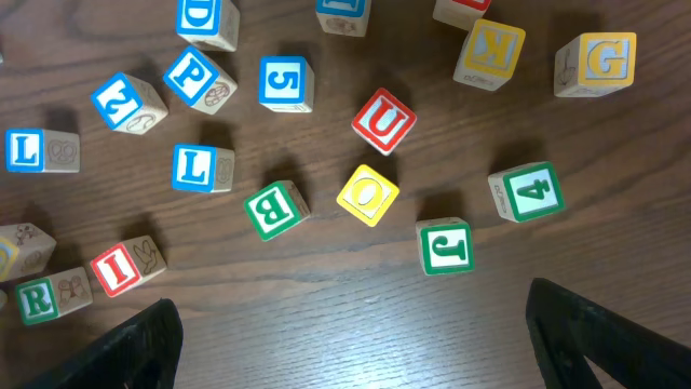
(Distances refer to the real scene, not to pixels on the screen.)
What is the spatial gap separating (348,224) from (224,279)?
10.4 centimetres

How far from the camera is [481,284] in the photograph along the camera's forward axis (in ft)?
0.80

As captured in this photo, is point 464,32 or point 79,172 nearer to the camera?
point 464,32

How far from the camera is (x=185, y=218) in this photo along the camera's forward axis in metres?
0.27

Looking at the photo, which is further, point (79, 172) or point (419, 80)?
point (79, 172)

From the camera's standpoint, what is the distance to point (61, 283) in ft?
0.84

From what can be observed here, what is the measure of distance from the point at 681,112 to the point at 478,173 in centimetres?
13.4

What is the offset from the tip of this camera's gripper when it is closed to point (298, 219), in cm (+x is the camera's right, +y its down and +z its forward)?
(-2.8, -1.8, 13.0)

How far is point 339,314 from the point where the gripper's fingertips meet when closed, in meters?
0.17

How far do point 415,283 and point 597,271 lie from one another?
0.12 meters

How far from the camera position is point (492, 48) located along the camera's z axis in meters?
0.21

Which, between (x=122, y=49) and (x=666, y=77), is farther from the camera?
(x=122, y=49)

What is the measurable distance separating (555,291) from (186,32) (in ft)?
0.81

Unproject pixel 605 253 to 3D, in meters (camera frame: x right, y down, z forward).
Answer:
(0.178, 0.041, 0.235)

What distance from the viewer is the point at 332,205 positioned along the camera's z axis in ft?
0.83

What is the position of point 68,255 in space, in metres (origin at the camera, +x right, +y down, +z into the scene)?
(-0.220, 0.050, 0.279)

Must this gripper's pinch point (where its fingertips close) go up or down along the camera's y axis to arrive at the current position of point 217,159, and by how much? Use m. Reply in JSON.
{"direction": "up", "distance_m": 0.057}

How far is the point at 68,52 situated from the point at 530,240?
37.5 centimetres

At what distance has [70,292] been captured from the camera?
0.856 feet

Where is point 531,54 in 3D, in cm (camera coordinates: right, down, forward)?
(12.9, -9.4, 23.6)

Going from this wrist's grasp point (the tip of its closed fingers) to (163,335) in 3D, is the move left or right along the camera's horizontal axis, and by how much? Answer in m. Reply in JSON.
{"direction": "left", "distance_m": 0.045}

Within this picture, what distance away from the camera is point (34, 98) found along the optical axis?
0.28m

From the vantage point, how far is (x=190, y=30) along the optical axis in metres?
0.23

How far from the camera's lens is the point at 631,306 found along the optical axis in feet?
0.77

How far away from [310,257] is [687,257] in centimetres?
25.2
